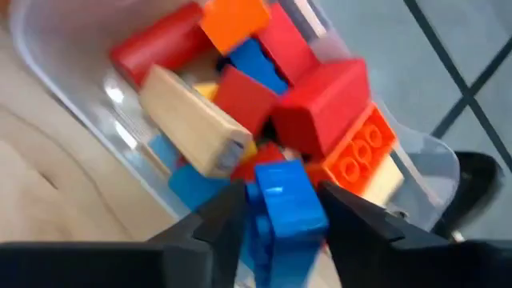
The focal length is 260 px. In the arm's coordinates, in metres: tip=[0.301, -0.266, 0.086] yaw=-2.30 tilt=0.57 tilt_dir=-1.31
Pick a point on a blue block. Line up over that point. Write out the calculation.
Blue block: pixel (290, 206)
Where the gripper would land: (283, 189)
Offset right in the image ≈ -0.005 m, ignoring height (the point only appears right of the landing spot because of the viewpoint)
Offset up in the image ≈ -0.005 m
Image right, in the arm's axes = (cos(yaw), sin(yaw)) = (cos(-2.30), sin(-2.30)) = (-0.666, -0.746)
Image up, in the arm's axes = (-sin(yaw), cos(yaw)) = (0.746, -0.666)
Move = offset right × image right + offset up × image up = -0.005 × (-0.666, -0.746) + (-0.005) × (0.746, -0.666) = (0.000, 0.007) m
Goal = tip + move = (0.301, -0.266) + (0.000, 0.007) = (0.301, -0.259) m
Distance to move = √(0.000² + 0.007²) = 0.007 m
Already lined up (within 0.02 m)? 0.007 < 0.02, so yes
